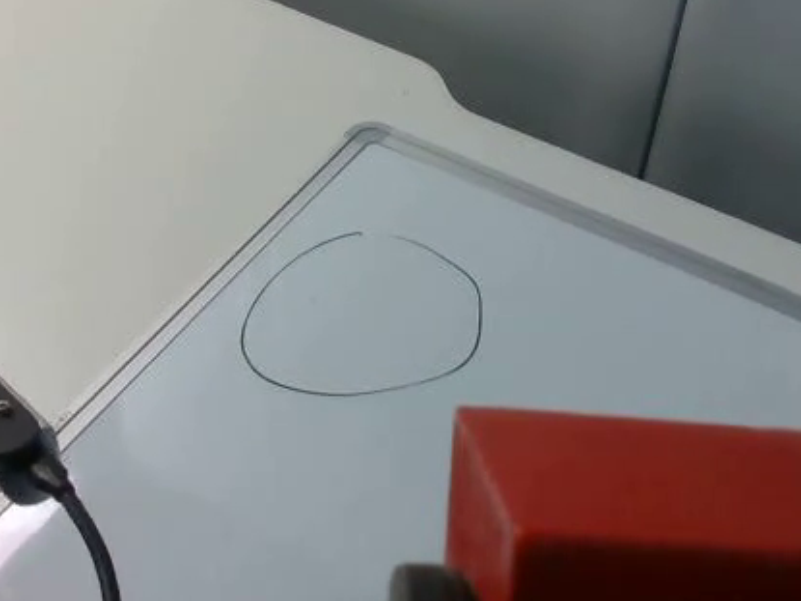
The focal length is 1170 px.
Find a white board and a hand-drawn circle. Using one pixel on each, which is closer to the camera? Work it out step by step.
White board: pixel (259, 505), depth ≈ 58.3 cm
Hand-drawn circle: pixel (367, 312), depth ≈ 66.1 cm
Depths: 58.3 < 66.1
Answer: white board
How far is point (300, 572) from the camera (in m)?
0.56
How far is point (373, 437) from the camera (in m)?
0.60
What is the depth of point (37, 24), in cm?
87.4
